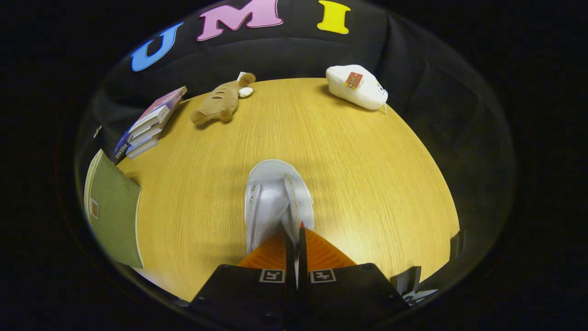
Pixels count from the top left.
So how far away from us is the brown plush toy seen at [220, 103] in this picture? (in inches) 11.9 inches
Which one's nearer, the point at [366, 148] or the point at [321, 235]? the point at [321, 235]
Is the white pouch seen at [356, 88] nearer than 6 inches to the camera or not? no
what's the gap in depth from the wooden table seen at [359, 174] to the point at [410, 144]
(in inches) 1.6 inches
